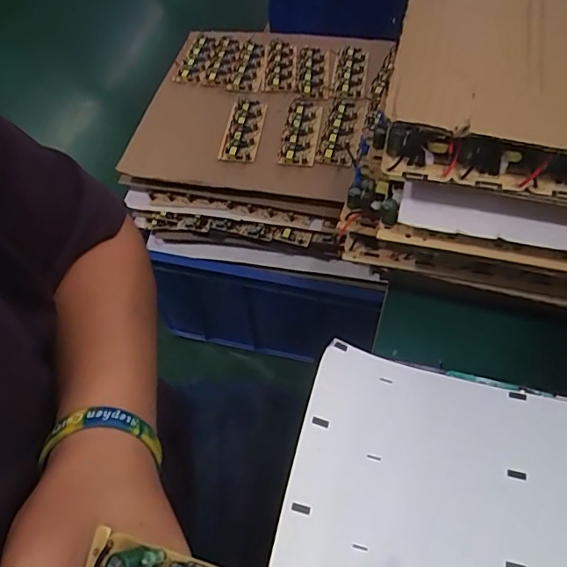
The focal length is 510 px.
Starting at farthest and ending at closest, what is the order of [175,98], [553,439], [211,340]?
[211,340]
[175,98]
[553,439]

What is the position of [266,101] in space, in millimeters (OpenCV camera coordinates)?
(-31, -329, 919)

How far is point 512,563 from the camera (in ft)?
0.68

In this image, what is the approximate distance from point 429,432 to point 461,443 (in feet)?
0.05

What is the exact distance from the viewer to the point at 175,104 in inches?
38.88

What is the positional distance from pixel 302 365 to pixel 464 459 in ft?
2.93

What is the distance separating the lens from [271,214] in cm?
82.6

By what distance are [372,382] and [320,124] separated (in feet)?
2.26

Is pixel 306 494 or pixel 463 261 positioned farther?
pixel 463 261

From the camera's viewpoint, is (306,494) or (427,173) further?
(427,173)

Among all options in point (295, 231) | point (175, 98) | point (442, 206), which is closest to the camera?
point (442, 206)

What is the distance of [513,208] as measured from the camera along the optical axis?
0.844 feet

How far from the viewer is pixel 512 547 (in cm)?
20.9

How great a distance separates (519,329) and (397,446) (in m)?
0.18

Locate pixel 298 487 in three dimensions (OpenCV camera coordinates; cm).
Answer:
(0.7, 8.7, 21.6)

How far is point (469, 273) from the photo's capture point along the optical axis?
316 millimetres

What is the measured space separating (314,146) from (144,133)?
1.357ft

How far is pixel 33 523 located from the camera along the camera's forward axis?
0.18 metres

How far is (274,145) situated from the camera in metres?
0.84

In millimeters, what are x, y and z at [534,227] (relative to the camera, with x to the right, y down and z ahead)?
(131, -29, 265)

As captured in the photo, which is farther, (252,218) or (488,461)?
(252,218)

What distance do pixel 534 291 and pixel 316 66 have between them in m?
0.76

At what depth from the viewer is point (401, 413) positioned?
0.777ft
